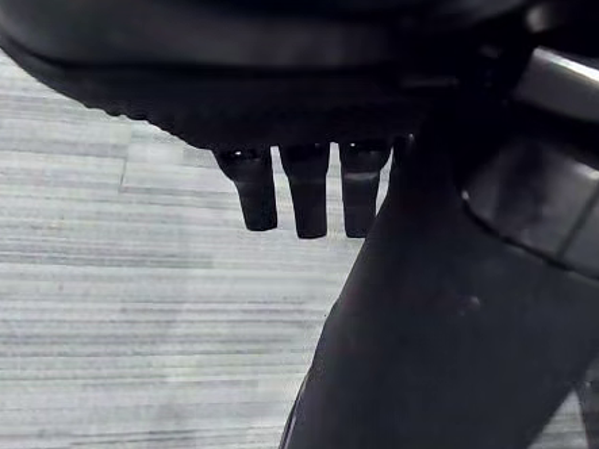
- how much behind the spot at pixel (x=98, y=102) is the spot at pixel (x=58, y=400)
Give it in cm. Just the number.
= 47.4
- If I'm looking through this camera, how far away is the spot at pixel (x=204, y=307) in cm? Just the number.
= 61.1
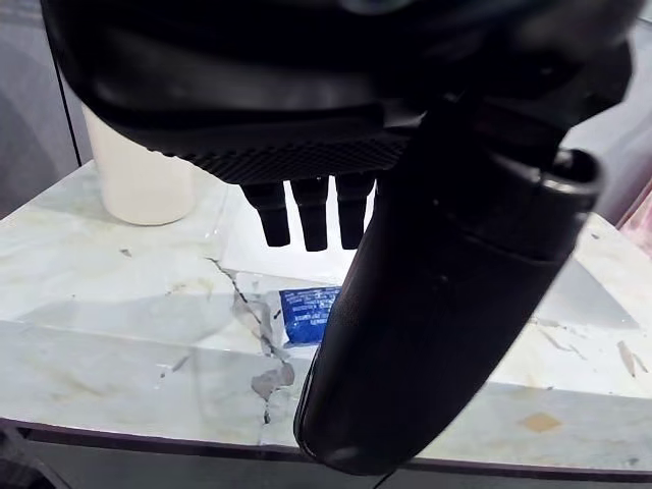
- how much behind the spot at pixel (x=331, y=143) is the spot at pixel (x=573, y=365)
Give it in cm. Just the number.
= 22.2
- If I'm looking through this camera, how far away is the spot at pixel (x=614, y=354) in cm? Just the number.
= 31.3
